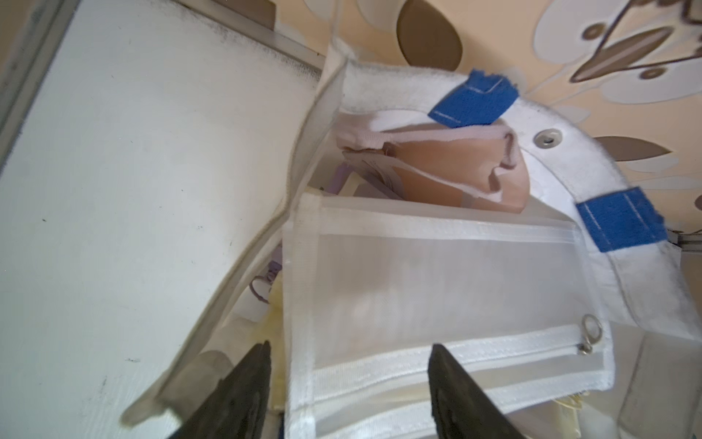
The distance between the lens and the spot at pixel (193, 296) is 28.4 cm.
Ranking the spot at pixel (67, 210) and the spot at pixel (574, 304) by depth, the farther comes out as the spot at pixel (67, 210).
Measured point to point, the spot at pixel (193, 296) and the spot at pixel (512, 242) are 32.5 cm apart.
Between the spot at pixel (372, 83) and the spot at pixel (528, 327), the more distant from the lens is the spot at pixel (528, 327).
From where the picture was taken, the spot at pixel (618, 287) is about 18.2 cm away.
In this image, the depth of the spot at pixel (512, 242) is roughly 18.0 cm.
